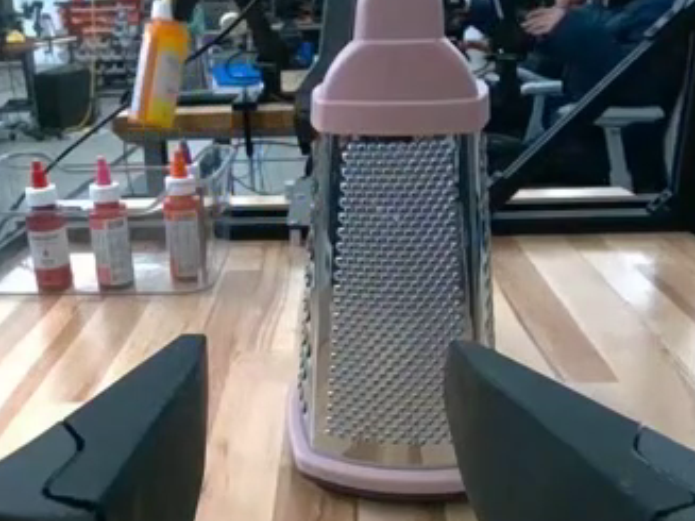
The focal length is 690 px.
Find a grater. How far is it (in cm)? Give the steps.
Position in the image: (398, 269)
Edges: (310, 223), (488, 235)
Size in pixels = sqrt((488 - 310)^2 + (235 - 223)^2) = 178 px
True size: about 8.5 cm
Distance from the camera = focal length * true size / size in pixels = 690 * 8.5 / 178 = 32.9 cm
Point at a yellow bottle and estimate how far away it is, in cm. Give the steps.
Position in the image: (166, 39)
Edges: (150, 124), (172, 13)
Size in pixels = sqrt((172 - 150)^2 + (124 - 13)^2) = 113 px
True size: about 8.6 cm
Distance from the camera = focal length * true size / size in pixels = 690 * 8.6 / 113 = 52.5 cm
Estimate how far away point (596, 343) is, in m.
0.506
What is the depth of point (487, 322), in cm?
33.8
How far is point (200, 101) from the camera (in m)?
2.030
